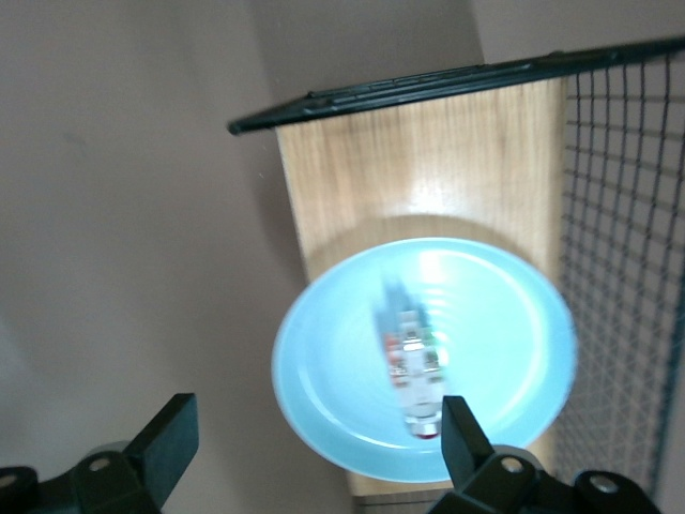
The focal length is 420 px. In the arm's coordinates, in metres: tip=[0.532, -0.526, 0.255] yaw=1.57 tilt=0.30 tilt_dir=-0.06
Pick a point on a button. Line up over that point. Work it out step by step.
Button: pixel (413, 359)
Going straight down, the gripper lands at: (330, 303)
Gap right in the image ~ 0.048 m
Gap up in the image ~ -0.022 m
Image right, in the arm's axes = (cos(yaw), sin(yaw)) = (cos(1.57), sin(1.57)) = (0.001, 1.000)
Image up, in the arm's axes = (-sin(yaw), cos(yaw)) = (-1.000, 0.001)
Move = gap right * image right + gap up * image up = 0.048 * (0.001, 1.000) + (-0.022) * (-1.000, 0.001) = (0.022, 0.048) m
Goal = tip + move = (0.532, -0.526) + (0.022, 0.048) = (0.554, -0.478) m
Distance to move = sqrt(0.022**2 + 0.048**2) = 0.053 m
Already lined up (within 0.02 m)? 0.053 >= 0.02, so no
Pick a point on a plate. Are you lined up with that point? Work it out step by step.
Plate: pixel (321, 374)
Going straight down, the gripper lands at: (330, 303)
Gap right in the image ~ -0.009 m
Gap up in the image ~ -0.056 m
Image right, in the arm's axes = (cos(yaw), sin(yaw)) = (cos(1.57), sin(1.57)) = (0.001, 1.000)
Image up, in the arm's axes = (-sin(yaw), cos(yaw)) = (-1.000, 0.001)
Move = gap right * image right + gap up * image up = -0.009 * (0.001, 1.000) + (-0.056) * (-1.000, 0.001) = (0.056, -0.009) m
Goal = tip + move = (0.532, -0.526) + (0.056, -0.009) = (0.588, -0.535) m
Distance to move = sqrt(0.056**2 + (-0.009)**2) = 0.057 m
Lined up (within 0.02 m)? 0.057 >= 0.02, so no
